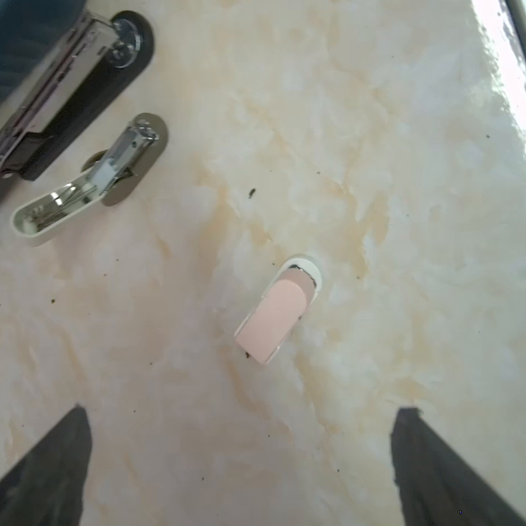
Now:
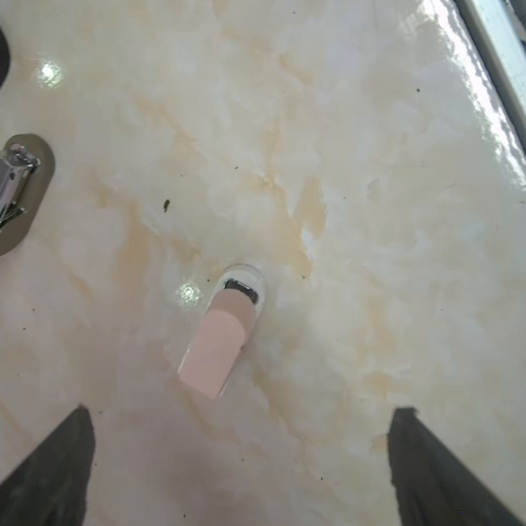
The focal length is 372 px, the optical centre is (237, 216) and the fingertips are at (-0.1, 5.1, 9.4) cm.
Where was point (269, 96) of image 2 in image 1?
[359, 119]
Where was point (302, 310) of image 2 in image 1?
[351, 307]
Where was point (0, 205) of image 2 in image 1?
[119, 165]
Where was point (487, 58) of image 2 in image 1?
out of view
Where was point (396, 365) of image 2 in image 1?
[428, 375]
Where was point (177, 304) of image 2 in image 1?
[242, 280]
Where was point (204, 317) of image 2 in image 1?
[264, 295]
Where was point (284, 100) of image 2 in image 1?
[370, 124]
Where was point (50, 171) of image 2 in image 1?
[162, 147]
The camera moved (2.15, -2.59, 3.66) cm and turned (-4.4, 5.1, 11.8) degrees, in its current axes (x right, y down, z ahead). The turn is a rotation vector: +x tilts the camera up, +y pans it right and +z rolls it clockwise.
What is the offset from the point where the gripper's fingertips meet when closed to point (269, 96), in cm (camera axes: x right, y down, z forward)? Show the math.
Match in image 1: (359, 119)
Lens distortion: small
With the camera's turn undone = (359, 119) rotated by (4.4, -5.1, -11.8) degrees = (301, 71)
Shift in x = 301 − 269 = 32 px
Pixels from centre = 301 − 237 = 64 px
Depth = (focal length × move right − pixels from centre × move ahead) / shift = (372 × 2.15 − 64 × 3.66) / 32 = (799.8 − 234.24) / 32 = 565.56 / 32 = 17.7 cm
Right of the camera ≈ 1.5 cm
Down from the camera ≈ -5.3 cm
Offset = (right, down, depth) − fingertips = (1.5, -5.3, 17.7) − (-0.1, 5.1, 9.4) = (1.6, -10.4, 8.3) cm
Would closing now pinch that exact spot? no
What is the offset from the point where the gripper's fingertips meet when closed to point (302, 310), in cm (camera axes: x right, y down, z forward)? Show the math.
Match in image 1: (351, 307)
Lens distortion: small
With the camera's turn undone = (351, 307) rotated by (4.4, -5.1, -11.8) degrees = (327, 255)
Shift in y = 255 − 310 = -55 px
Pixels from centre = 255 − 216 = 39 px
Depth = (focal length × move down − pixels from centre × move ahead) / shift = (372 × (-2.59) − 39 × 3.66) / (-55) = (-963.48 − 142.74) / (-55) = -1106.22 / (-55) = 20.1 cm
Right of the camera ≈ 3.5 cm
Down from the camera ≈ 4.8 cm
Offset = (right, down, depth) − fingertips = (3.5, 4.8, 20.1) − (-0.1, 5.1, 9.4) = (3.6, -0.3, 10.7) cm
Would closing now pinch that exact spot? no
